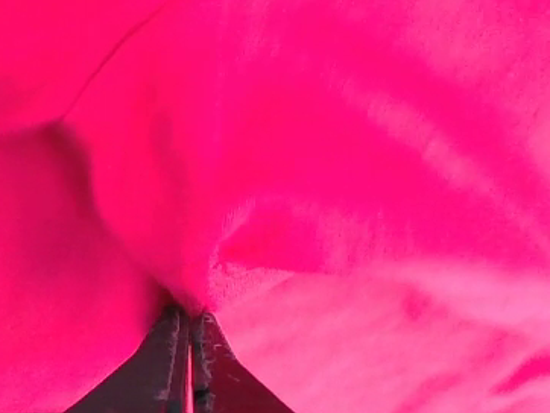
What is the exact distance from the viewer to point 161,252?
13.3cm

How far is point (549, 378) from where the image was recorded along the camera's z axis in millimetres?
241

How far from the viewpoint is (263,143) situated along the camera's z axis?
5.41 inches

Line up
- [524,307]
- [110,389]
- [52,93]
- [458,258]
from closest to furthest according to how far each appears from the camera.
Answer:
[110,389], [52,93], [458,258], [524,307]

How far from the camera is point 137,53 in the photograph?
11.5cm

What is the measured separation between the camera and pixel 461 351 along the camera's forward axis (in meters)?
0.21

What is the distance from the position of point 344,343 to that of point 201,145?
86 millimetres

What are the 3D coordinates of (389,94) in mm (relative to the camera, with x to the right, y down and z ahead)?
(27, -27, 150)

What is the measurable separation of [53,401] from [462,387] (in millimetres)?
149

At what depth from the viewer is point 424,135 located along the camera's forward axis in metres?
0.16

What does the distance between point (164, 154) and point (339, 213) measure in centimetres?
5.1

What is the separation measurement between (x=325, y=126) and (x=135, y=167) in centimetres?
4.7

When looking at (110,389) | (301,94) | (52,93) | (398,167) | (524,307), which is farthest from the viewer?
(524,307)

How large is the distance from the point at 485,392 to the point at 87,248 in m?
0.17

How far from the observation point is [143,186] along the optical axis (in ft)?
0.41

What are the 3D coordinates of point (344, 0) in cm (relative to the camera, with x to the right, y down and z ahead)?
(1.4, -4.4, 13.4)

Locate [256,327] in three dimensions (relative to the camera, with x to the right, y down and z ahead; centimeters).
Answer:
(-0.5, 3.4, 16.3)

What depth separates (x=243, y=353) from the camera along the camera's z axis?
0.539 ft

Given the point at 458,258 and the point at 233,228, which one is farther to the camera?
the point at 458,258

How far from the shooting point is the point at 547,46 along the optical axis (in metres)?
0.17

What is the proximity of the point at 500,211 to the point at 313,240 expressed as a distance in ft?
0.21

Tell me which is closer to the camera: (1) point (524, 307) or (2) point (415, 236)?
(2) point (415, 236)

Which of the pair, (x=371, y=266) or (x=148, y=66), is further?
(x=371, y=266)
